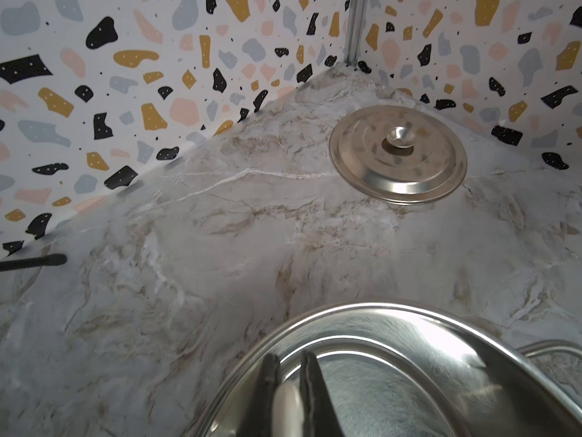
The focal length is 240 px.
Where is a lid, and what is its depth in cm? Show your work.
Position in the image: (363, 158)
Endpoints: (333, 129), (463, 180)
Size in the image = √((463 - 333)² + (180 - 129)²) = 140 px
Physical size ≈ 26.2 cm
Depth = focal length · physical size / size in the image = 240 · 26.2 / 140 = 44.9 cm
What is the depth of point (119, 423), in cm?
28.5
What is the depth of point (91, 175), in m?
0.44
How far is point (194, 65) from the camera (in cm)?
44.5
